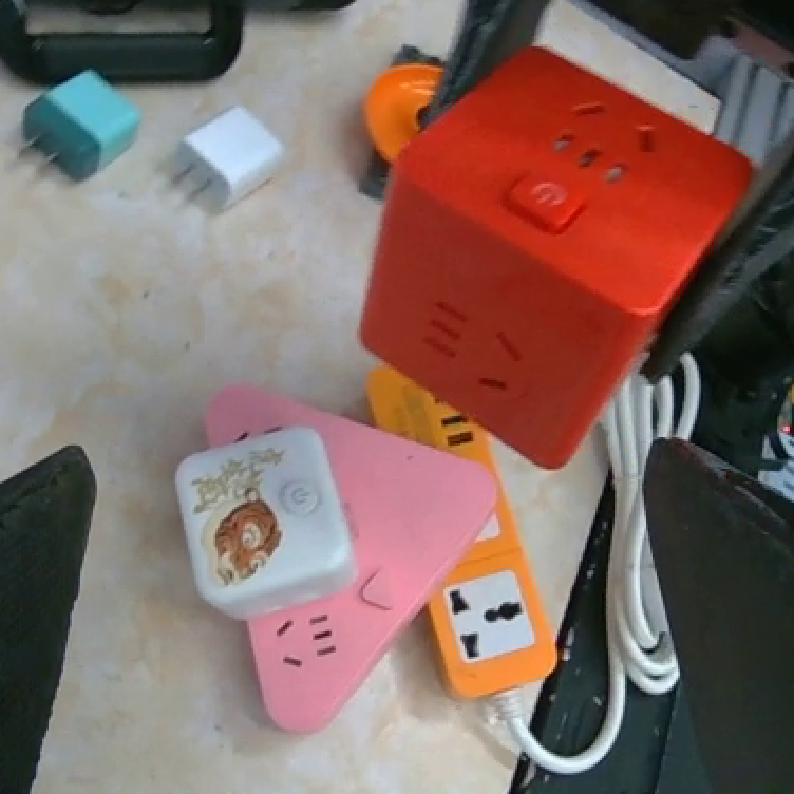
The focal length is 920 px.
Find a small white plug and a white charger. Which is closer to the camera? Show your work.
Small white plug: pixel (231, 155), depth ~ 48.4 cm
White charger: pixel (269, 539), depth ~ 32.8 cm
Comparison: 32.8 < 48.4
Closer to the camera: white charger
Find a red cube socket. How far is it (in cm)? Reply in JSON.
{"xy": [560, 201], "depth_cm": 17.5}
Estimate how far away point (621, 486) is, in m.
0.48
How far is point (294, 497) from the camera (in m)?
0.33
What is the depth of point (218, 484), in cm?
33.6
